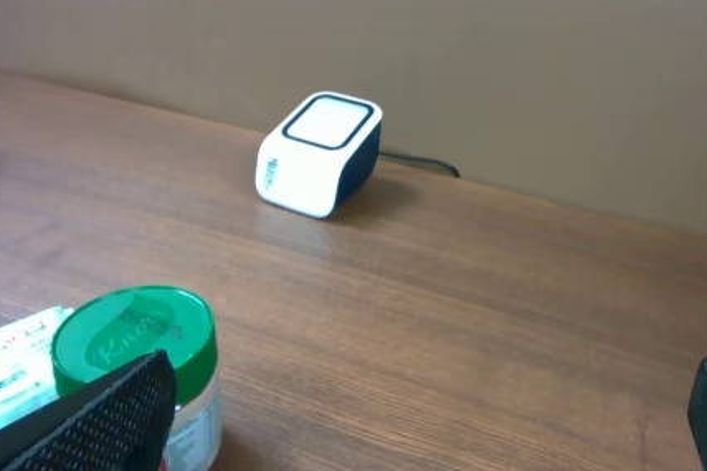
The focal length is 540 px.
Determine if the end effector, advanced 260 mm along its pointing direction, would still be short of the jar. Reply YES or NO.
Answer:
NO.
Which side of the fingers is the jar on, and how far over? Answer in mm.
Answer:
Left 135 mm.
